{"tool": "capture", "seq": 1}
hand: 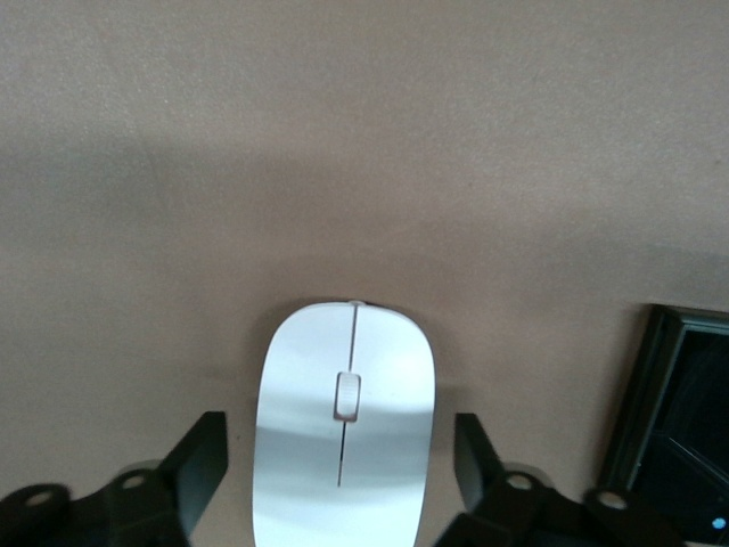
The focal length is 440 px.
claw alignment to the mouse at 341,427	Right by 2 millimetres; up by 18 millimetres.
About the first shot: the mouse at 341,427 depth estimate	137 millimetres.
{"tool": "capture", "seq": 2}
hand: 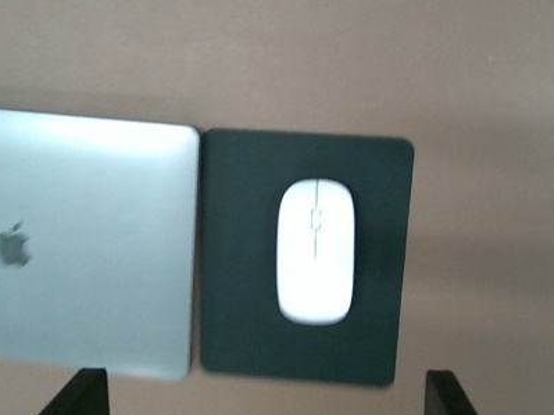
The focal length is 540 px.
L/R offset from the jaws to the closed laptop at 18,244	Left by 219 millimetres.
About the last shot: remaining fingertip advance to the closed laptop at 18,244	272 millimetres.
